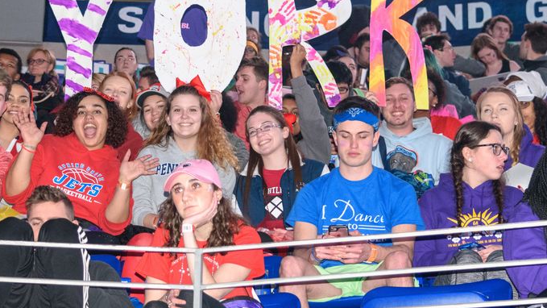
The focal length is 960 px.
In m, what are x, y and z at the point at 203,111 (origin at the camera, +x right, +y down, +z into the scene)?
(-0.38, -0.23, 5.17)

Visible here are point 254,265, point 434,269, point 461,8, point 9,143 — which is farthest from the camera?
point 461,8

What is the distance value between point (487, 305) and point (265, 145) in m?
2.12

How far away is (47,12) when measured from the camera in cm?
1070

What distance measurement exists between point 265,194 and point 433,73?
1973 millimetres

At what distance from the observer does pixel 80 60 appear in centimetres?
604

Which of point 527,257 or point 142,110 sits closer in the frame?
point 527,257

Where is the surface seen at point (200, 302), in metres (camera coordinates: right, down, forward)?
(-0.24, 0.50, 3.22)

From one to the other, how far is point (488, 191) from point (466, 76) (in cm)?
388

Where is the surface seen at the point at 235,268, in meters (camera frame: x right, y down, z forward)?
(-0.15, 0.45, 3.81)

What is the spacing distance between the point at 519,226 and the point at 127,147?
2.76 metres

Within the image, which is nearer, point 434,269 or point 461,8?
point 434,269

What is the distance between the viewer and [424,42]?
7.78 metres

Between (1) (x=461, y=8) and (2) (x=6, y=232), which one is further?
(1) (x=461, y=8)

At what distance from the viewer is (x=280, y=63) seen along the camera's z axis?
6.05 meters

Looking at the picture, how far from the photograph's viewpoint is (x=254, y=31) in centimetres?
807

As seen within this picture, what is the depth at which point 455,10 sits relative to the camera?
9807 millimetres

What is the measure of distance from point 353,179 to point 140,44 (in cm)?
584

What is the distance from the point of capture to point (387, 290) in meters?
3.49

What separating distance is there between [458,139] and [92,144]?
1.96 meters

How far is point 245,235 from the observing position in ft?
13.0

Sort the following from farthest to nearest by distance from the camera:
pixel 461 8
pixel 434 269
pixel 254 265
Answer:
pixel 461 8
pixel 254 265
pixel 434 269

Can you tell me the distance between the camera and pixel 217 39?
19.5ft
